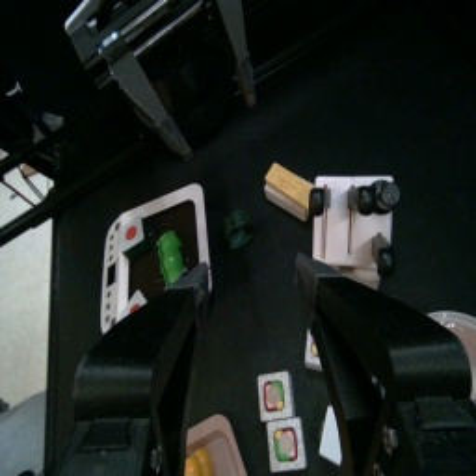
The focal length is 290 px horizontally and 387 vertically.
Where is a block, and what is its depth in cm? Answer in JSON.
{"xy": [276, 391], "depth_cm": 33.1}
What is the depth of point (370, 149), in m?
0.440
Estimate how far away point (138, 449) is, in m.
0.069
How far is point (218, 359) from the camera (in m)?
0.383
